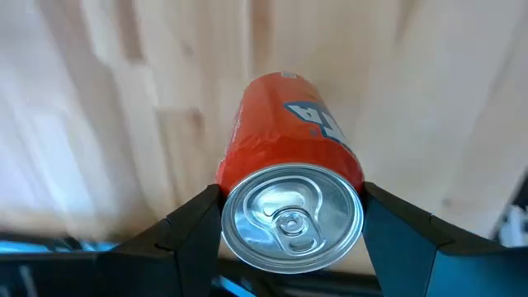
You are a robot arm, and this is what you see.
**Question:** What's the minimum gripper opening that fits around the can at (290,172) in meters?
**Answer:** 0.055

